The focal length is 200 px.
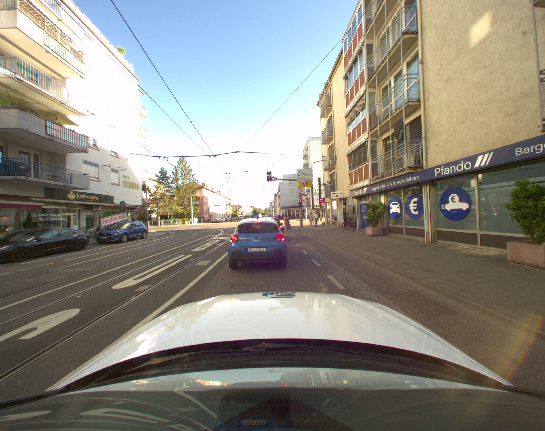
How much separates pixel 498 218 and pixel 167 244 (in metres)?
14.5

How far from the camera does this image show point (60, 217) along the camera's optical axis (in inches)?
620

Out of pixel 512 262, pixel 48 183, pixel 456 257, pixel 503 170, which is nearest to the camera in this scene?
pixel 512 262

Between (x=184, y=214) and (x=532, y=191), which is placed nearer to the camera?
(x=532, y=191)

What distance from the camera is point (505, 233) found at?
5.70 metres

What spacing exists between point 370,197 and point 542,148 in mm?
8556

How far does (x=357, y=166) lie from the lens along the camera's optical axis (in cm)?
1316

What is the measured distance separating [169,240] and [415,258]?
14.5 metres

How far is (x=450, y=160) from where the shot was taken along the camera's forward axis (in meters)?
7.21

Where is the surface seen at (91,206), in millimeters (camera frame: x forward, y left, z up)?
(18084, 16411, 703)

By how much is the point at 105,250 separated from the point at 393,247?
14.3 m

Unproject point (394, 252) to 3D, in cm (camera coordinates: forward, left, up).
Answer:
(691, -401, -128)

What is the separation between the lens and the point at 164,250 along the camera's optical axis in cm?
995

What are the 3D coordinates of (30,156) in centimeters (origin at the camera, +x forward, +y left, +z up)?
(1405, 1691, 390)

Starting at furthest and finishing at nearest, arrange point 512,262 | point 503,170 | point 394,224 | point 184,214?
point 184,214, point 394,224, point 503,170, point 512,262

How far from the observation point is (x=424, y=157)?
823 cm

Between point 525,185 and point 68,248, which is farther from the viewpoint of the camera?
point 68,248

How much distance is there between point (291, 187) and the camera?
244 ft

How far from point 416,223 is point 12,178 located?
20908mm

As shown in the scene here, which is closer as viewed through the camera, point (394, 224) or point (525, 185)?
point (525, 185)

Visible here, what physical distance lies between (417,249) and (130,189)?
2615 cm

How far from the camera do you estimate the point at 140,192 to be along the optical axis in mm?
24018

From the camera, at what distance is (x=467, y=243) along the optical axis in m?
6.79
